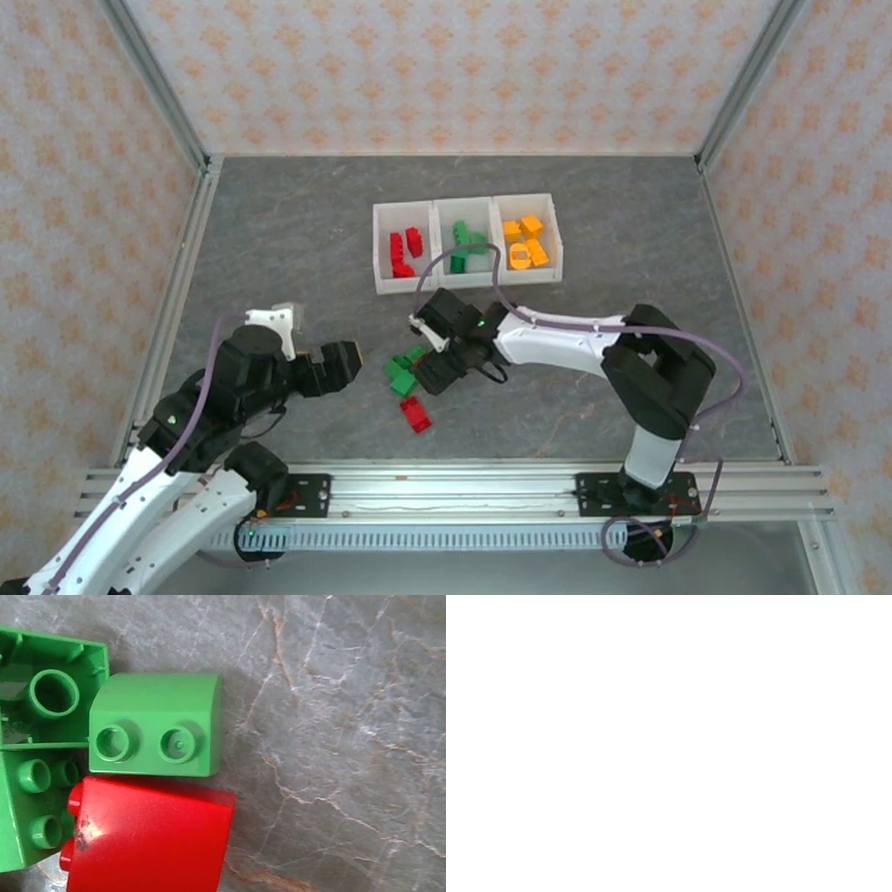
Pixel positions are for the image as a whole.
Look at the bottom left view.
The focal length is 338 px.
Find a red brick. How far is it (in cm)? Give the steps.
Pixel: (151, 850)
Endpoints: (76, 828), (223, 861)
Apparent size = √((223 − 76)² + (861 − 828)²) = 151 px
Actual size ≈ 3.8 cm
Distance from the camera = focal length × actual size / apparent size = 338 × 3.8 / 151 = 8.5 cm
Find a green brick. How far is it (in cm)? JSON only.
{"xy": [156, 724], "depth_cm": 8.5}
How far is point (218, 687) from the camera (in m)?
0.100
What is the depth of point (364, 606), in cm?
10.4
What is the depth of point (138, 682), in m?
0.097
